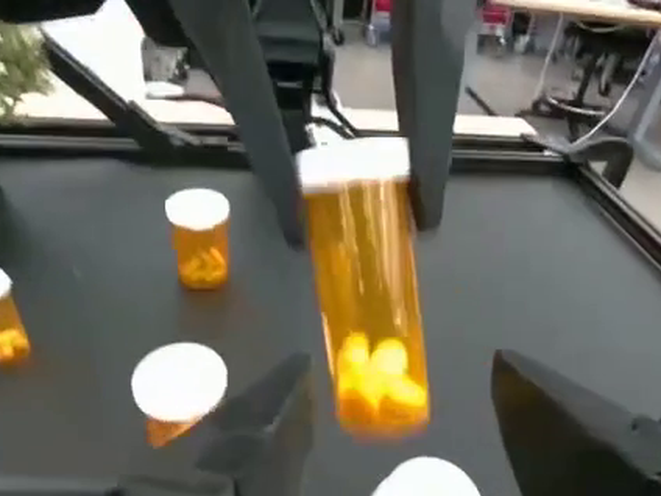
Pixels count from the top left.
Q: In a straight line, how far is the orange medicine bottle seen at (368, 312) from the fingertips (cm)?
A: I estimate 1.4 centimetres.
